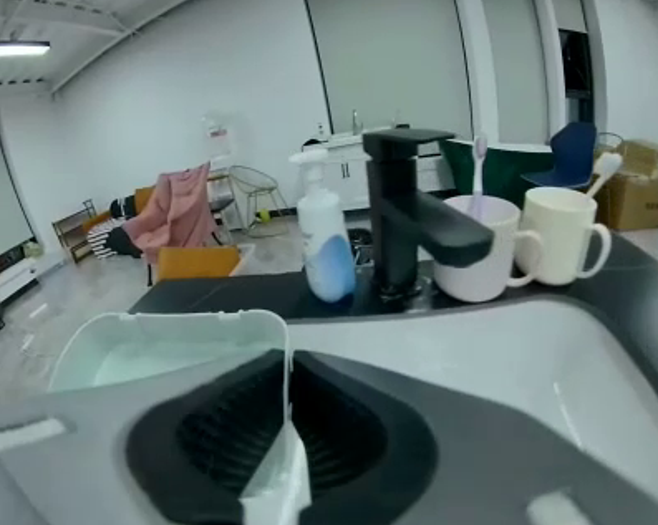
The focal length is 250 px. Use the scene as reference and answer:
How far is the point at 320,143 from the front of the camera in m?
2.16

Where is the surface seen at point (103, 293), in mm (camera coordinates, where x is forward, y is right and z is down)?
(1844, -2125, 370)

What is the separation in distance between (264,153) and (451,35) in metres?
2.39

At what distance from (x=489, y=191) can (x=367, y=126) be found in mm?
1363

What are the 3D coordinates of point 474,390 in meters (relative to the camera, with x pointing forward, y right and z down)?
(0.195, 0.125, 0.110)

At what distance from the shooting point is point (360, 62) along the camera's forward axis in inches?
82.26

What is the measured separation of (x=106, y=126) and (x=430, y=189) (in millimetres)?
4253

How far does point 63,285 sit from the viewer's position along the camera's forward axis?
6.677ft

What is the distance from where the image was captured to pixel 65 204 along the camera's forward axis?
261.9 centimetres

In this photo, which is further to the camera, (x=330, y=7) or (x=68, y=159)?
(x=68, y=159)

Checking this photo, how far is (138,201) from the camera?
2675 mm

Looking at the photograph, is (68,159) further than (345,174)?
Yes

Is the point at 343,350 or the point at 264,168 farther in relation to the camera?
the point at 264,168

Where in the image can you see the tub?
(148, 360)

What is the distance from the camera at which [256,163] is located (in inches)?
100.77

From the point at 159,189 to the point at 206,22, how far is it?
1963 millimetres

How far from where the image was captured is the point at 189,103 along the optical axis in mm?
2224

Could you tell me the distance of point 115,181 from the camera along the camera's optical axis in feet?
8.89

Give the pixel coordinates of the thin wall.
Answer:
(285,383)
